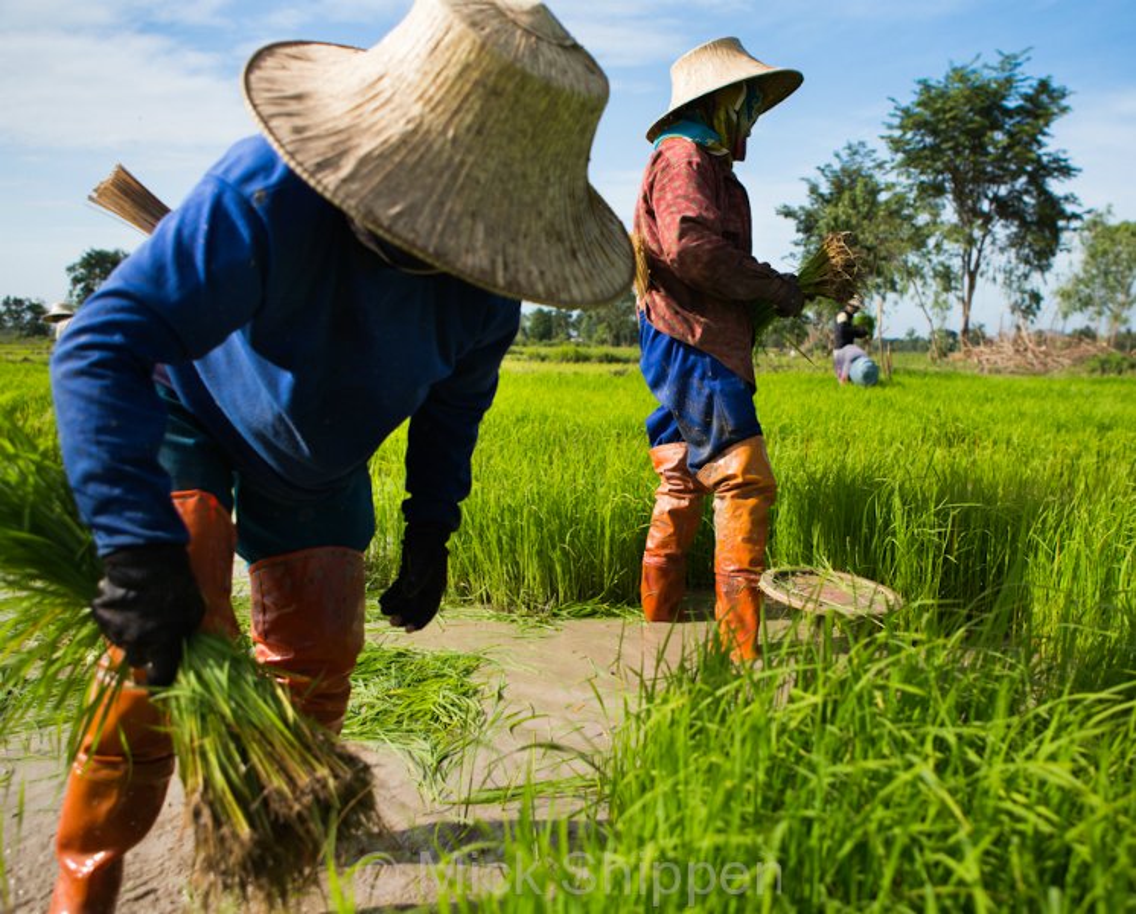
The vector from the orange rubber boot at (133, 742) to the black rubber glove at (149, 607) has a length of 296 mm.
